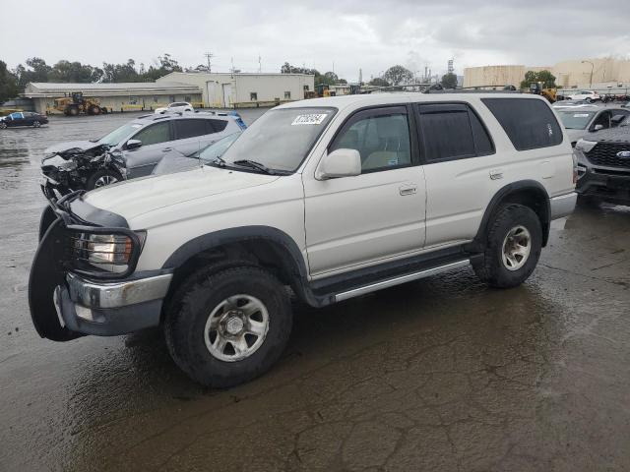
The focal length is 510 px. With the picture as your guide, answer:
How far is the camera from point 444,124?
4547 millimetres

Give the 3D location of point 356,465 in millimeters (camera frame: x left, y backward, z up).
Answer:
(-225, -2738, -1236)

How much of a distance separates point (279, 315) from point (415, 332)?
1342 mm

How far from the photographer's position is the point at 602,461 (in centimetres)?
271

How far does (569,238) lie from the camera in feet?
23.4

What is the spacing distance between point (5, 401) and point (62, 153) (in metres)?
7.16

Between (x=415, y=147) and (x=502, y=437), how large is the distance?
2.37 metres

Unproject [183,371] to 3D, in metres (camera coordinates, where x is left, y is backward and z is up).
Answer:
(0.87, -3.36, -0.89)

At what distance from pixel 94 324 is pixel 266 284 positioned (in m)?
1.10

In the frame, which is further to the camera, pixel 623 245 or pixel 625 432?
pixel 623 245

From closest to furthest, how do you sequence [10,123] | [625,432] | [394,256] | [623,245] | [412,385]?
[625,432] < [412,385] < [394,256] < [623,245] < [10,123]

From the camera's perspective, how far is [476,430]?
3.00 meters

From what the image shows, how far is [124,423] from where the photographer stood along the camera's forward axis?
319 centimetres

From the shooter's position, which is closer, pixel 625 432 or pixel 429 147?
pixel 625 432

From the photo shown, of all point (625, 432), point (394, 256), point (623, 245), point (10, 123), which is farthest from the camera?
point (10, 123)

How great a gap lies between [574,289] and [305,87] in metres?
74.6

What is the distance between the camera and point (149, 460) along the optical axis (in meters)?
2.85

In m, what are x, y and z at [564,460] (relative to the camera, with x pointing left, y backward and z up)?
(-1.34, -2.73, -1.20)

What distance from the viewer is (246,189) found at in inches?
140

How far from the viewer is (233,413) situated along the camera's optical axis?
3244 millimetres

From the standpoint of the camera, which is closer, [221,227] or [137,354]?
[221,227]

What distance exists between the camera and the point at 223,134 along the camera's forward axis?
443 inches

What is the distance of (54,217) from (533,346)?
4027mm
